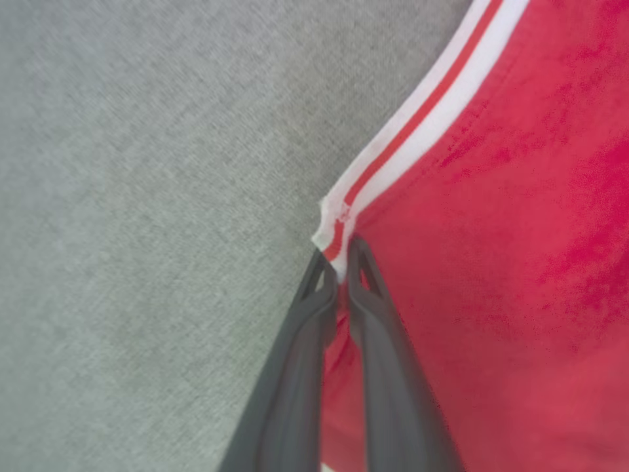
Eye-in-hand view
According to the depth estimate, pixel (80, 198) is 14 centimeters from the camera.
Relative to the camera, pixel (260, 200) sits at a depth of 13 centimeters.
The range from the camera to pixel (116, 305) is 14 centimeters.
